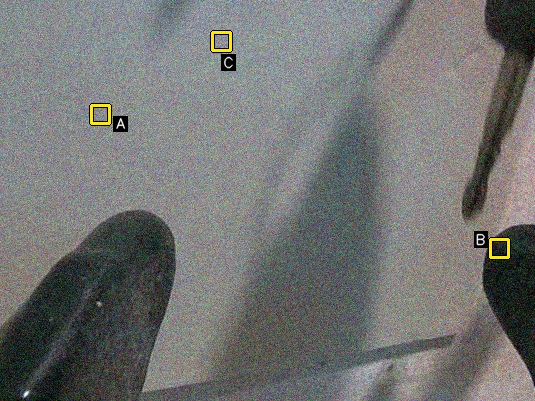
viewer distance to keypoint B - 9.8 centimeters
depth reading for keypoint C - 13.5 centimeters
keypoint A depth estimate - 12.9 centimeters
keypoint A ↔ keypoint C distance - 3.6 centimeters
